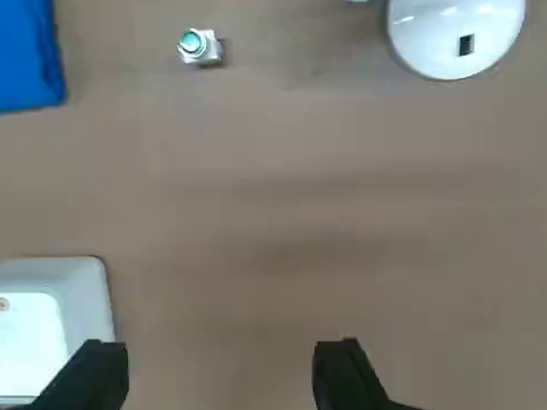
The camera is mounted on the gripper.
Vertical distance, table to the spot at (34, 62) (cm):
3.0
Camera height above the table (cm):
53.1
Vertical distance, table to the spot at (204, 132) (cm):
0.0
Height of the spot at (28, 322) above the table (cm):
11.5
